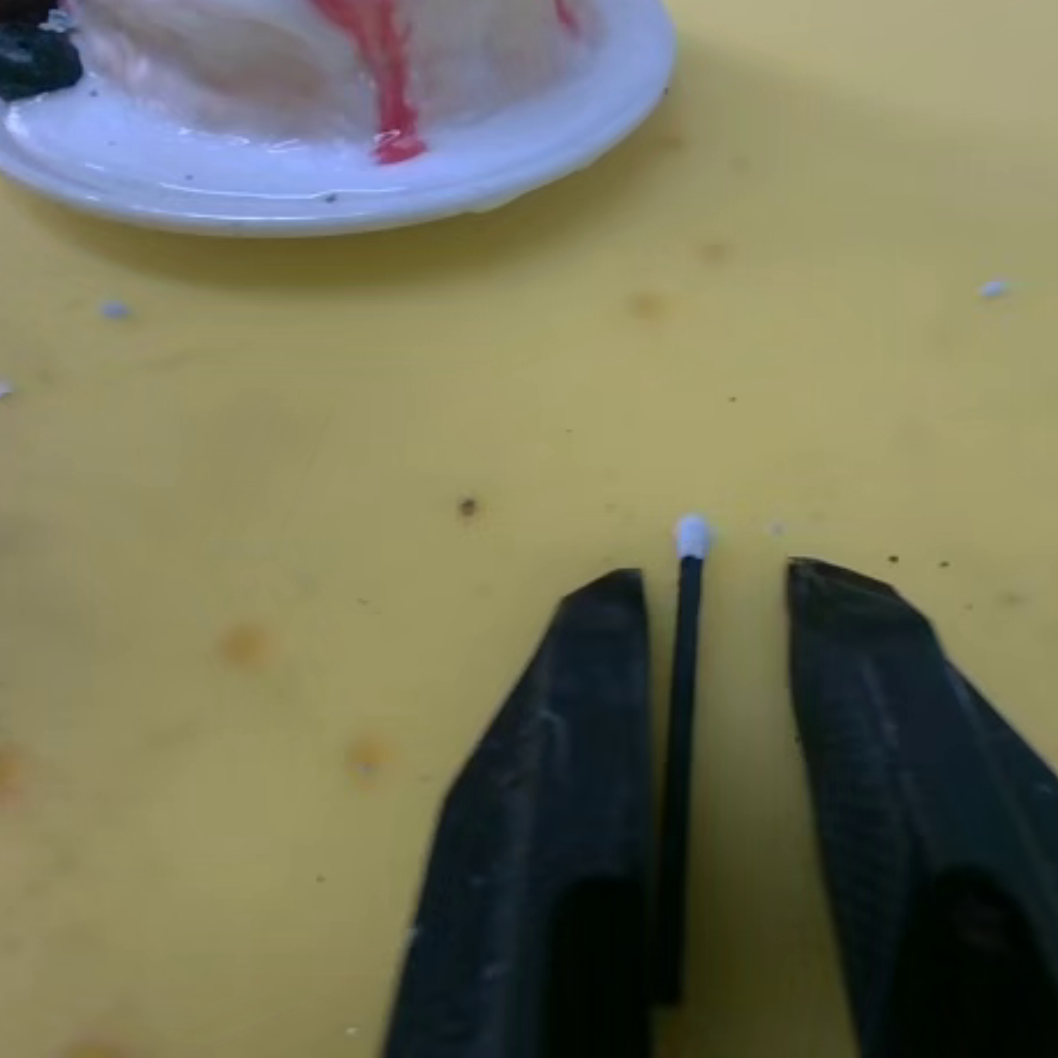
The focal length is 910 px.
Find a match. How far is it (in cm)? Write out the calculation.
Position in the image: (682, 710)
Edge pixels: (664, 1009), (694, 515)
Apparent span = √((694 − 664)² + (1009 − 515)²) = 495 px
Physical span ≈ 5.4 cm
Depth = focal length × physical span / apparent span = 910 × 5.4 / 495 = 9.9 cm
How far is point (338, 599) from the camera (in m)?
0.10
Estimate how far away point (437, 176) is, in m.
0.13
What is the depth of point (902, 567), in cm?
11.0
